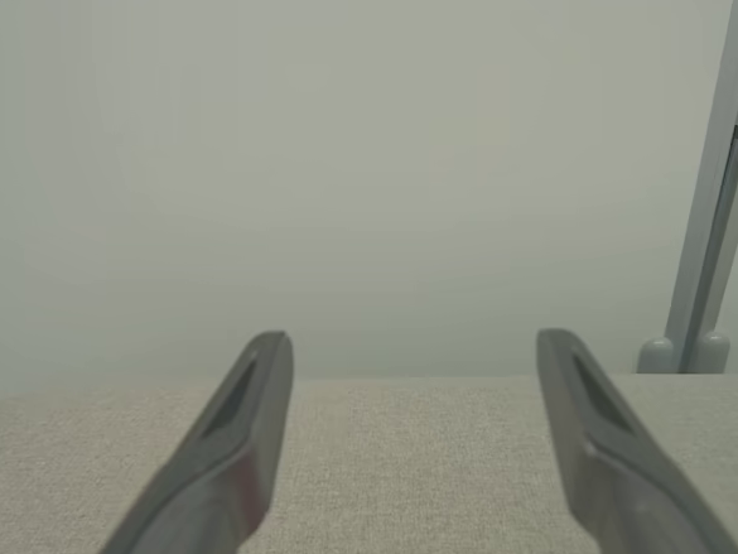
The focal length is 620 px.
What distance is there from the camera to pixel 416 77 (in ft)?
2.003

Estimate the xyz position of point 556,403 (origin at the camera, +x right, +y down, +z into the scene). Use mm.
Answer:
(28, 19, 89)

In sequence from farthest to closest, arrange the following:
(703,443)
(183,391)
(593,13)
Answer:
(593,13) → (183,391) → (703,443)

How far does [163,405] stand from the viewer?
43.1 cm

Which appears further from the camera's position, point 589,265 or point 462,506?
point 589,265

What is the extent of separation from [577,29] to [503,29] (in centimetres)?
7.0

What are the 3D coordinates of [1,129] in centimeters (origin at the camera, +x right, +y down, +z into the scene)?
(-36.5, -14.7, 65.4)

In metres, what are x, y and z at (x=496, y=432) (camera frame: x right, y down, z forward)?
(0.078, 0.095, 0.368)

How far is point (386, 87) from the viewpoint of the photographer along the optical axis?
61.7 cm

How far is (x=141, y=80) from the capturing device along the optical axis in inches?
24.68

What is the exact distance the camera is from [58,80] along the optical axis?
63.0 cm

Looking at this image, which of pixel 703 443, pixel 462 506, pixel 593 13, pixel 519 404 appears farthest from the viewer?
pixel 593 13

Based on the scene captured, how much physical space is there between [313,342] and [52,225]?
1.005ft

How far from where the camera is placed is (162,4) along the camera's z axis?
598mm

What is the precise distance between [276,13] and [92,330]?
0.415 meters

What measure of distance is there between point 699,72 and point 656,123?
2.40 inches

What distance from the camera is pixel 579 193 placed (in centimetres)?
64.7

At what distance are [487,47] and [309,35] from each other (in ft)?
0.555

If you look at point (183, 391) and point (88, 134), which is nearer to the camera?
point (183, 391)

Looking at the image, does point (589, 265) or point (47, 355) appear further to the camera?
point (47, 355)

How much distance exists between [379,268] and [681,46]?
0.379 m

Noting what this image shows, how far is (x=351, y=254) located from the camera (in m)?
0.690

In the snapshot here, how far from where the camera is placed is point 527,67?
0.599m
